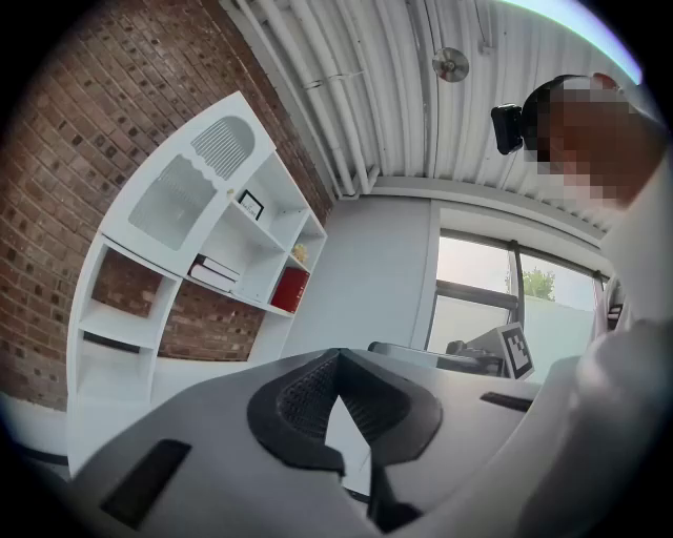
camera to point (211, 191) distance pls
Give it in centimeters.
42
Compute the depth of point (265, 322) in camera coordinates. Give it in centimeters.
104
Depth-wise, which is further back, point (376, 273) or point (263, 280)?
point (376, 273)
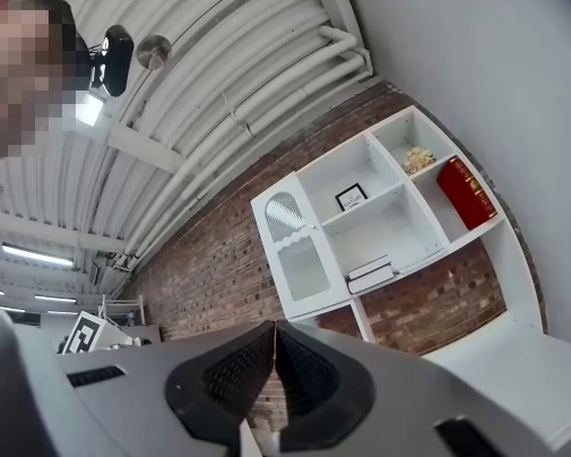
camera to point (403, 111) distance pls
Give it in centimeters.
66
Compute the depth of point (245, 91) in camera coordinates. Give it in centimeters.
121
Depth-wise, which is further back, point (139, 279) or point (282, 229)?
point (139, 279)
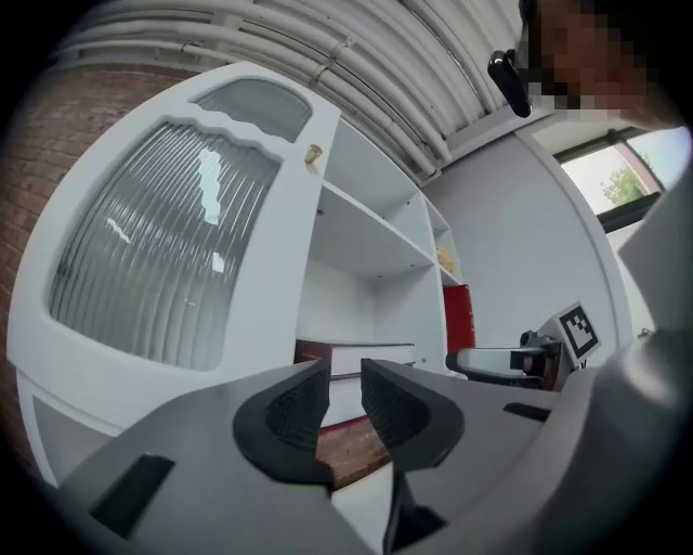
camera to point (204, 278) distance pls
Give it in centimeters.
11
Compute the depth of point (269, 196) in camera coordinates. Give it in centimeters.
15
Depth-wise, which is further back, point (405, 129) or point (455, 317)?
point (405, 129)
